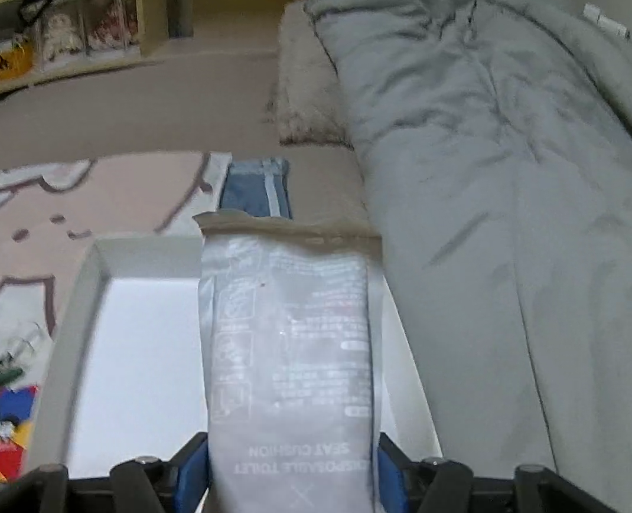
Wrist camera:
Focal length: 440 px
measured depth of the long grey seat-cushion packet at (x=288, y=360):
4.7 in
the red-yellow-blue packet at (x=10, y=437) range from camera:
10.2 in
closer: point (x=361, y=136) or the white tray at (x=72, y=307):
The white tray at (x=72, y=307)
